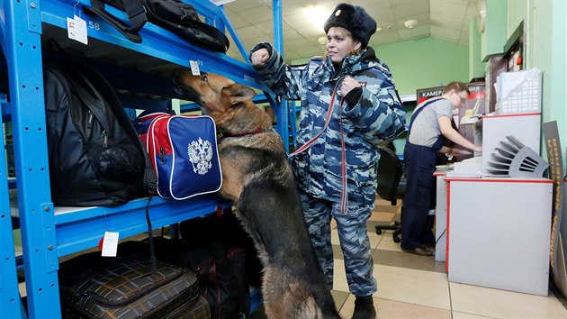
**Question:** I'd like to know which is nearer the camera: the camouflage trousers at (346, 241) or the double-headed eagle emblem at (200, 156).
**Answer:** The double-headed eagle emblem

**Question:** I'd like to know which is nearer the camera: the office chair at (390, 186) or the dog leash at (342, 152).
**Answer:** The dog leash

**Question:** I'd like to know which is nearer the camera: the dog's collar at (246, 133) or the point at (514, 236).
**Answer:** The dog's collar at (246, 133)

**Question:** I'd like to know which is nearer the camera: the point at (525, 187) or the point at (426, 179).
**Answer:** The point at (525, 187)

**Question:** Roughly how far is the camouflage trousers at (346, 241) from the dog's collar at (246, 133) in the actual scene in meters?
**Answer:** 0.75 metres

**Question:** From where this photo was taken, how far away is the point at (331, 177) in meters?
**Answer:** 1.75 metres

